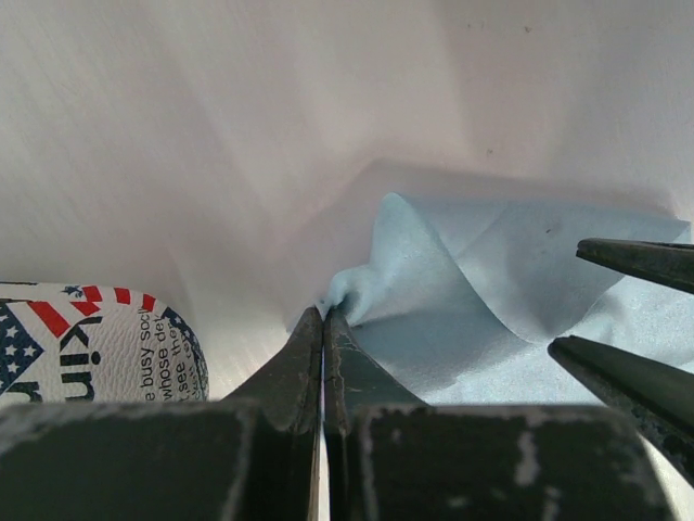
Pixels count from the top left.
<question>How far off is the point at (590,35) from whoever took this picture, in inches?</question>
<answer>5.0 in</answer>
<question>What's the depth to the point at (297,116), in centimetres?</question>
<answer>13.0 cm</answer>
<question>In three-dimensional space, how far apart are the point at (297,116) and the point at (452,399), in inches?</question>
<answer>4.3 in</answer>
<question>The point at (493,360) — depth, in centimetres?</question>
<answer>15.9 cm</answer>
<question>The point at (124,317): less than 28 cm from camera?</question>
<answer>Yep</answer>
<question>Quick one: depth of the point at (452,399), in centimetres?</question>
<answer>16.6 cm</answer>
